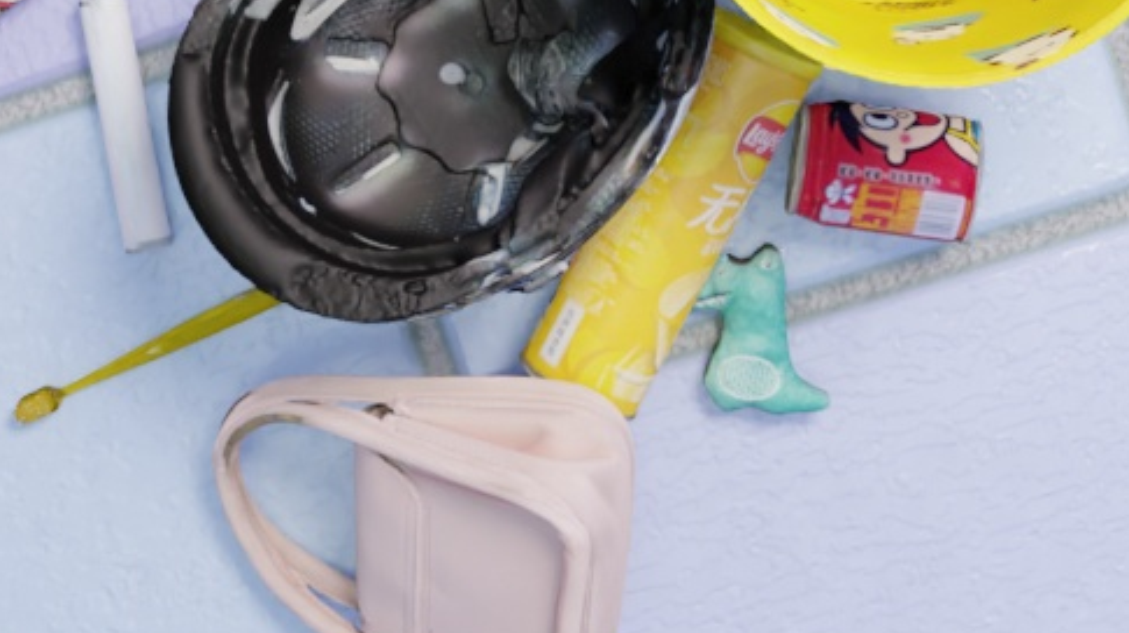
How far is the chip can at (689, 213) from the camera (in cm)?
110.0
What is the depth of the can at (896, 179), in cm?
110.4
